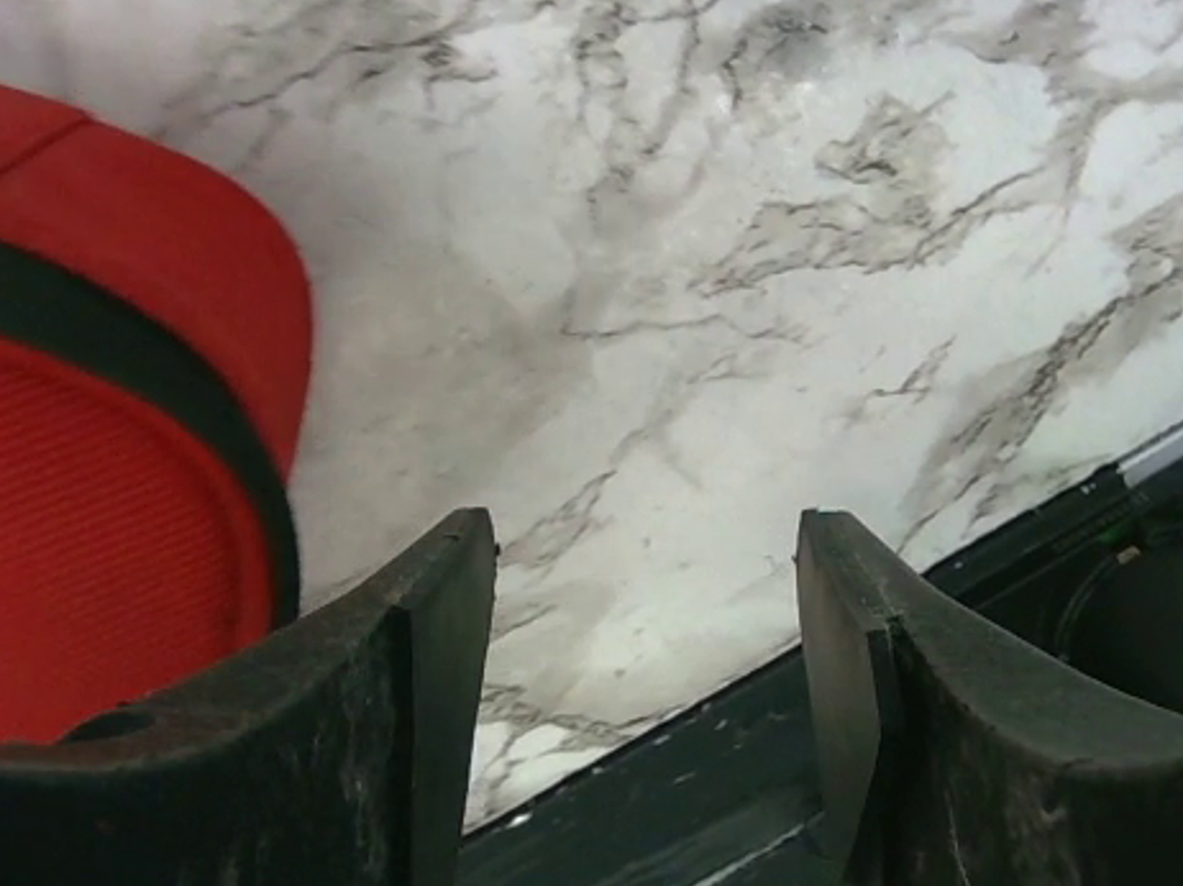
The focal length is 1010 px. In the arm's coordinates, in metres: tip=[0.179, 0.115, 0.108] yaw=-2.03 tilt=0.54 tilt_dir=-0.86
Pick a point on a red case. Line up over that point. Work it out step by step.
Red case: at (93, 326)
Where the gripper would land: (563, 330)
Offset right in the picture ≈ -0.070 m
Offset up in the picture ≈ 0.035 m
Picture right, in the arm's axes = (cos(yaw), sin(yaw)) = (cos(-2.03), sin(-2.03)) = (-0.443, -0.896)
Picture up, in the arm's axes = (-sin(yaw), cos(yaw)) = (0.896, -0.443)
Move = offset right × picture right + offset up × picture up = -0.070 × (-0.443, -0.896) + 0.035 × (0.896, -0.443) = (0.062, 0.047) m
Target = tip + move = (0.179, 0.115) + (0.062, 0.047) = (0.241, 0.162) m
Distance to move = √(0.062² + 0.047²) = 0.078 m
Already lined up (within 0.02 m)? 0.078 ≥ 0.02, so no
